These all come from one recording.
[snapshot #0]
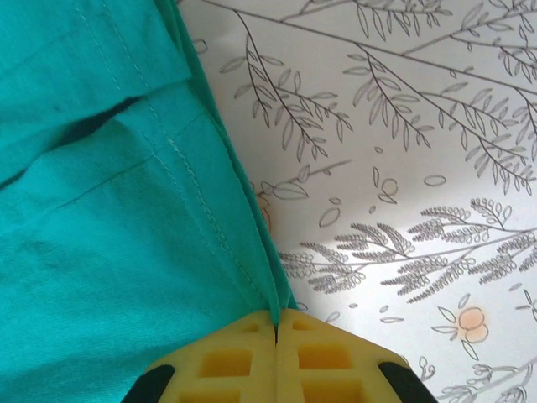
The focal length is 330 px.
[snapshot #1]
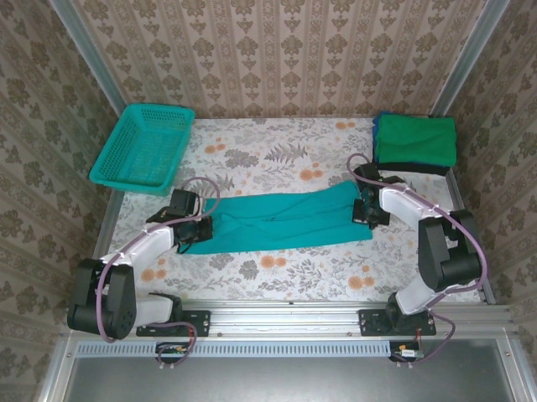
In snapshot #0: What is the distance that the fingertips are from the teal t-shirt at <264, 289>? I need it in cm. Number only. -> 1.4
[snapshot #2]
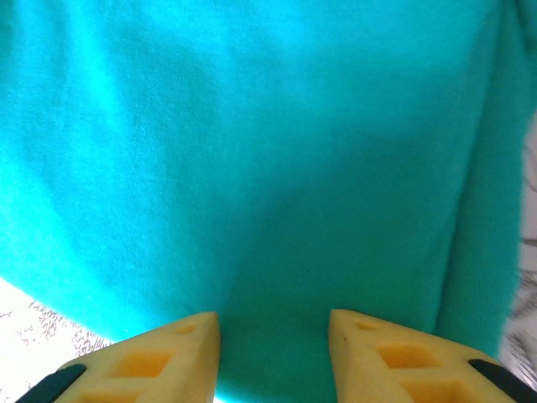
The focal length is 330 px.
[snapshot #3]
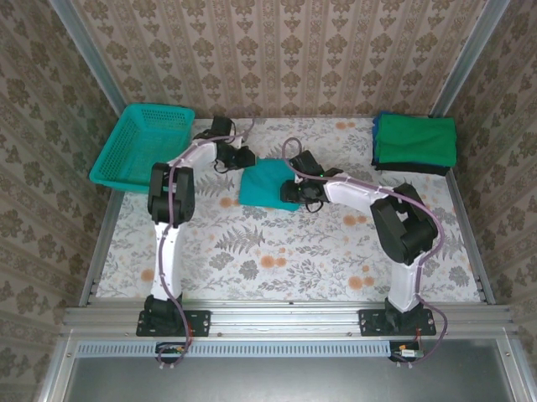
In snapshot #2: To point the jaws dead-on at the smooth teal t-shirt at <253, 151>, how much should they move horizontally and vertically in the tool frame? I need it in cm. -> left 0.7, up 4.0
